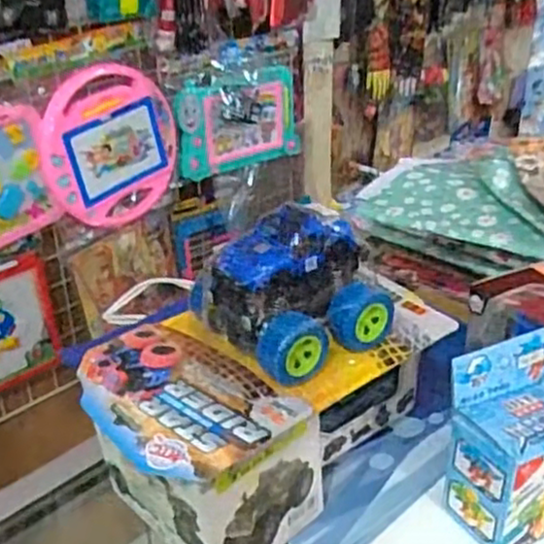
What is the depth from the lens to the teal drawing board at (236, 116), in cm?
148.3
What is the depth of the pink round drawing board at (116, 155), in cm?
130.1
